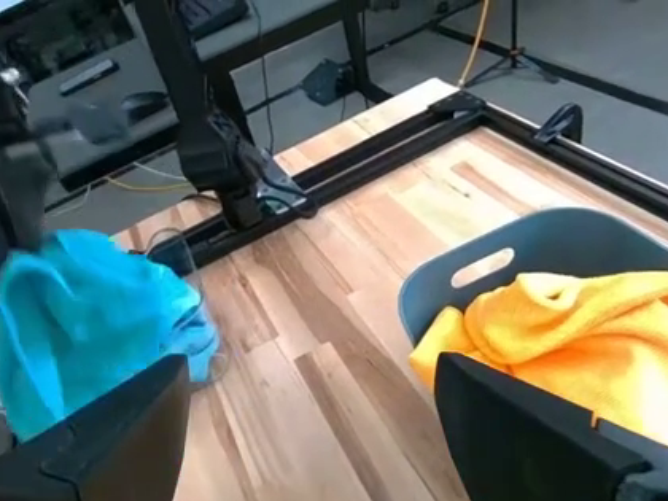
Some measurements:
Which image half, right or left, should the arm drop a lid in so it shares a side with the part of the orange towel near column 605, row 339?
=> Right.
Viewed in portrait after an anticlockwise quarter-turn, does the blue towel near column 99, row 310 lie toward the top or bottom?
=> Bottom.
